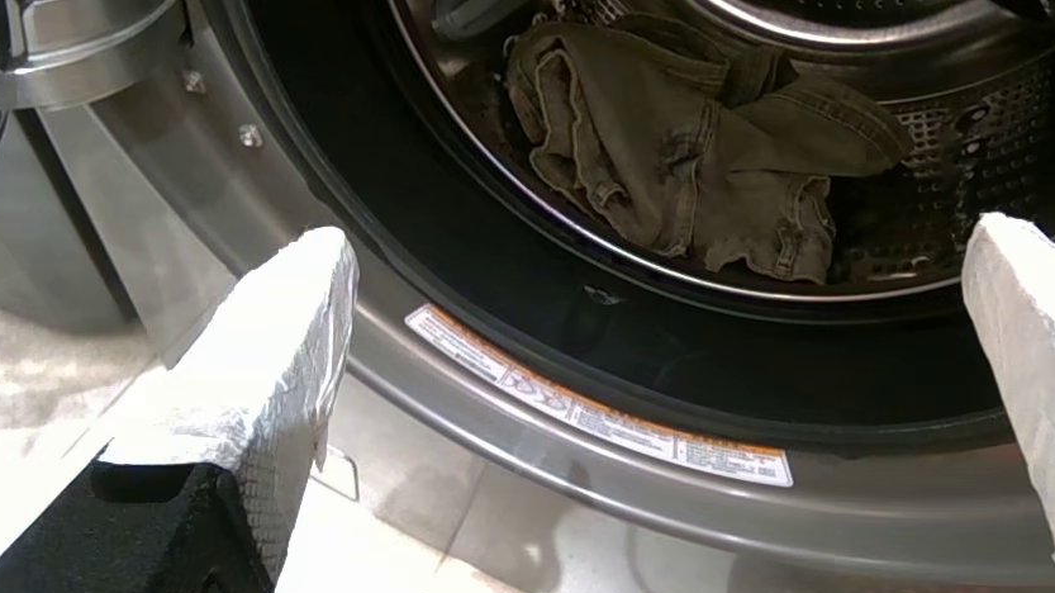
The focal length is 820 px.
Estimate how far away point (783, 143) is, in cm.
61.7
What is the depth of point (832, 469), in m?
0.44
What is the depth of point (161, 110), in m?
0.37
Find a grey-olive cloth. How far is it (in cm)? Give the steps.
Position in the image: (695, 142)
Edge pixels: (507, 87), (829, 186)
Size in the image = √((829 − 507)² + (186 − 87)²) = 337 px
Physical size ≈ 24.7 cm
Distance = focal length × physical size / size in the image = 820 × 24.7 / 337 = 60.1 cm
